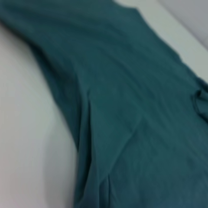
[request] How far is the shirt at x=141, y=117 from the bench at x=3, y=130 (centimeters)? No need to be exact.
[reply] 21 cm.
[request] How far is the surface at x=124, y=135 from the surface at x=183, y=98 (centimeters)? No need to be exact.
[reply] 25 cm.
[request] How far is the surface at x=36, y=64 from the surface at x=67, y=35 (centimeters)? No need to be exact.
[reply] 14 cm.
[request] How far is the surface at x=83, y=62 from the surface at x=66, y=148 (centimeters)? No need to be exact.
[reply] 19 cm.
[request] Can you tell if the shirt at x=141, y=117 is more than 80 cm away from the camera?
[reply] No.
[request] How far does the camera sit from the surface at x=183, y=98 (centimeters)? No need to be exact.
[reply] 54 cm.
